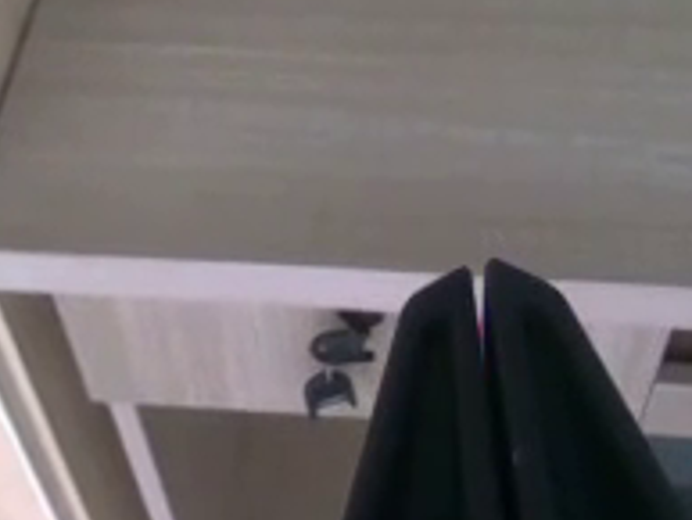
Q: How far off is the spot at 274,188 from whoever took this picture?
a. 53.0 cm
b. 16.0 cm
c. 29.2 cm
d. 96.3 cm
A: a. 53.0 cm
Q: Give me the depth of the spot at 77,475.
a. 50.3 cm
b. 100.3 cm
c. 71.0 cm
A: c. 71.0 cm
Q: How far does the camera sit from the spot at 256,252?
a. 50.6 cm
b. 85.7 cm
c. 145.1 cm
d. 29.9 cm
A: a. 50.6 cm
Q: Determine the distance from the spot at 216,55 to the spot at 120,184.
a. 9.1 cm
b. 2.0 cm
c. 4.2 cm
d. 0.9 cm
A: a. 9.1 cm
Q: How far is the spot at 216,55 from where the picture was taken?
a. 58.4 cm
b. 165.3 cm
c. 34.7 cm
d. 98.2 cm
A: a. 58.4 cm
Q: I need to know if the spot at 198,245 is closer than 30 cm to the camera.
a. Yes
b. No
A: b. No
